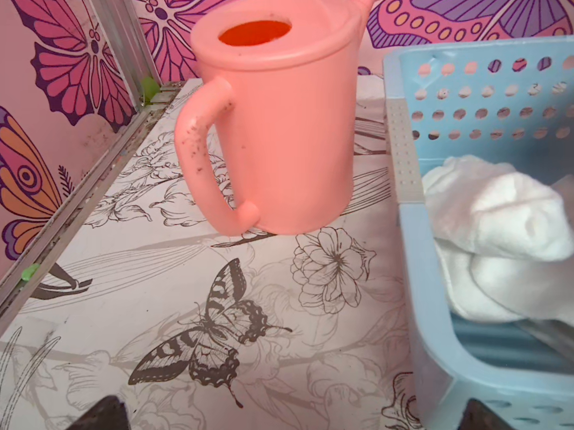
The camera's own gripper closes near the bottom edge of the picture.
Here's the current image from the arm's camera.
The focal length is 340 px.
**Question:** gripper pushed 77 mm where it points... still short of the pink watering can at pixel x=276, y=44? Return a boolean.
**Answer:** true

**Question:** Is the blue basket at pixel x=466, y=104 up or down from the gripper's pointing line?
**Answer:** up

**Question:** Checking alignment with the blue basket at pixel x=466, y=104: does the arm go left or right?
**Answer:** right

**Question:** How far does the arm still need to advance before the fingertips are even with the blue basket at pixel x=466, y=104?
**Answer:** 18.2 cm

